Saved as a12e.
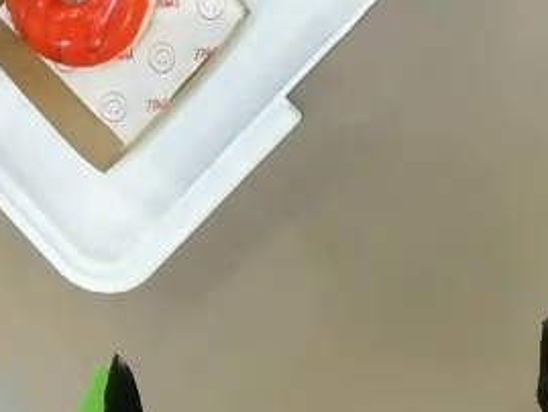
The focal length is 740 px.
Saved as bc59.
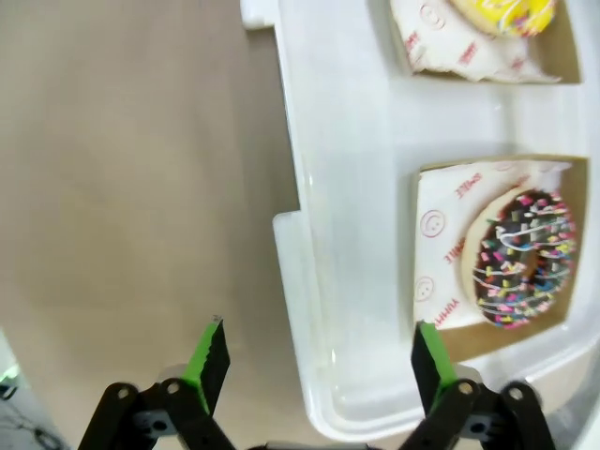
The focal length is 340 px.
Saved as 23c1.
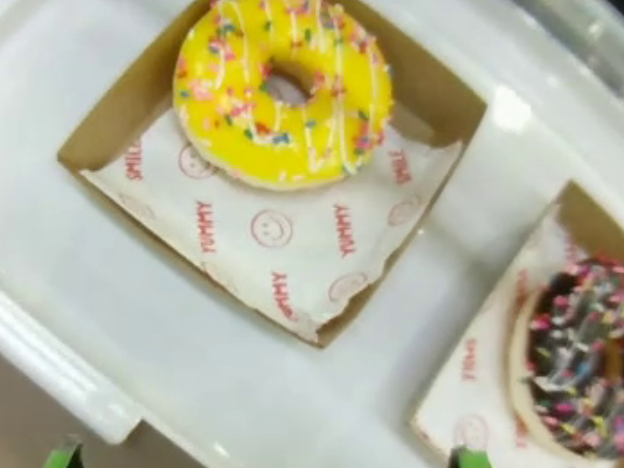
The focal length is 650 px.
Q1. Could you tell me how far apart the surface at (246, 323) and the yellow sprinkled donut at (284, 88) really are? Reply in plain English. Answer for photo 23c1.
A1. Around 105 millimetres.

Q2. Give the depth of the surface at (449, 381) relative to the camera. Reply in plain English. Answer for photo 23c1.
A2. 285 millimetres from the camera.

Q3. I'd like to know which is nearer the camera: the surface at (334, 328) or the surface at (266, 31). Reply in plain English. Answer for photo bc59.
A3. the surface at (266, 31)

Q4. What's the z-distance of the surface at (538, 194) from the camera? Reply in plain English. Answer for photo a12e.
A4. Approximately 405 millimetres.

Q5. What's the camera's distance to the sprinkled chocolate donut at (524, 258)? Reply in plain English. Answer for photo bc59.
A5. Approximately 177 millimetres.

